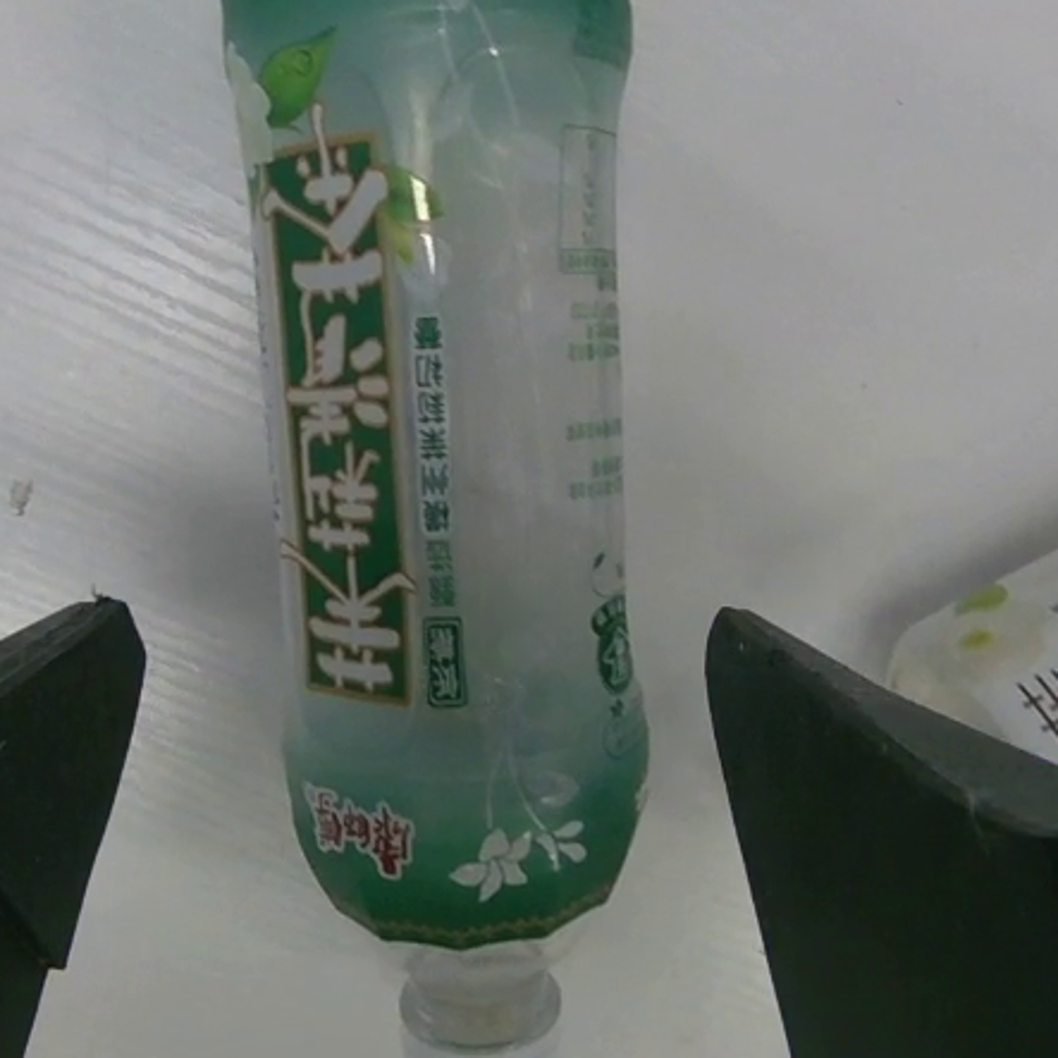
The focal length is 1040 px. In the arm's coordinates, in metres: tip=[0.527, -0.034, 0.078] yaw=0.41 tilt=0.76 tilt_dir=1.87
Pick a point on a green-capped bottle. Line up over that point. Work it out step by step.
Green-capped bottle: at (426, 37)
Going straight down, the gripper lands at: (416, 614)
Error right in the image ≈ 0.001 m
Error up in the image ≈ 0.082 m
Image right, in the arm's axes = (cos(yaw), sin(yaw)) = (cos(0.41), sin(0.41)) = (0.917, 0.399)
Image up, in the arm's axes = (-sin(yaw), cos(yaw)) = (-0.399, 0.917)
Move = error right × image right + error up × image up = 0.001 × (0.917, 0.399) + 0.082 × (-0.399, 0.917) = (-0.032, 0.076) m
Goal = tip + move = (0.527, -0.034) + (-0.032, 0.076) = (0.495, 0.042) m
Distance to move = √((-0.032)² + 0.076²) = 0.082 m
Already lined up (within 0.02 m)? 0.082 ≥ 0.02, so no
